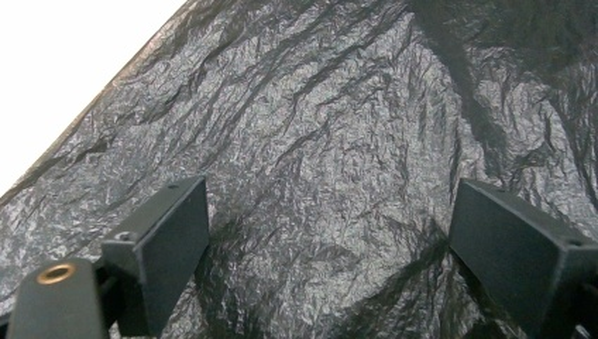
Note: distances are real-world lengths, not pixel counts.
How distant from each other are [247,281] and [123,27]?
5.41 inches

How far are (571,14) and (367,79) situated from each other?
119 mm

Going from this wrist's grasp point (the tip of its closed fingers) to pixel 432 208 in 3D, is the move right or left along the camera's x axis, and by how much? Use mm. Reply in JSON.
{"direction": "right", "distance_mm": 38}

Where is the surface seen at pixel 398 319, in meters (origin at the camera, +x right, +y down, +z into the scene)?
(0.029, 0.044, 0.090)

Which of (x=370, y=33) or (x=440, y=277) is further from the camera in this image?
(x=370, y=33)

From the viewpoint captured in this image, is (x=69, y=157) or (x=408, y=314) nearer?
(x=408, y=314)

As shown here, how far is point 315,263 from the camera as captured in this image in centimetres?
9.7

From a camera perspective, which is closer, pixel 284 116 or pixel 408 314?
pixel 408 314

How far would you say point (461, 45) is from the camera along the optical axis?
146 mm

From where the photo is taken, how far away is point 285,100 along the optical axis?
12.9 cm

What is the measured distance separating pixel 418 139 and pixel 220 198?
3.09 inches

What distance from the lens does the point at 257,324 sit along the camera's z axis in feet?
0.290

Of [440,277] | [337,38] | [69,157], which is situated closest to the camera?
[440,277]

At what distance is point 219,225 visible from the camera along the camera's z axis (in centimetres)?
9.7

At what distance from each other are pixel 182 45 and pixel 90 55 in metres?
0.041

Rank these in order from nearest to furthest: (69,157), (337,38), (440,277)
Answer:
(440,277) < (69,157) < (337,38)

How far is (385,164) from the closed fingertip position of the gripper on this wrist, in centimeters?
2.6

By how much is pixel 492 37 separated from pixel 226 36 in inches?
5.13

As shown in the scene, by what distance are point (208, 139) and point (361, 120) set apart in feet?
0.203

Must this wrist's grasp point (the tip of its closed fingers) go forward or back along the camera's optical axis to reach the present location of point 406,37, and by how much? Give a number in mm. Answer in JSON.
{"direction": "forward", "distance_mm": 36}

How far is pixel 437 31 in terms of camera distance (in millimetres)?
151

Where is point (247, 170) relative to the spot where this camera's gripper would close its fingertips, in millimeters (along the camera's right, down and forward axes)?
(-28, -6, 3)

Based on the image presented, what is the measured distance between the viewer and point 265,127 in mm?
122

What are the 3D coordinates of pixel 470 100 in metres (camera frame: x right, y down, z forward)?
(0.072, -0.029, 0.128)

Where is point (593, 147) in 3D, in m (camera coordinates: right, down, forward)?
(0.112, -0.008, 0.116)

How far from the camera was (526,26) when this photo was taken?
6.04 inches

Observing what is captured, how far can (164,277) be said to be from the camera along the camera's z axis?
0.064 m
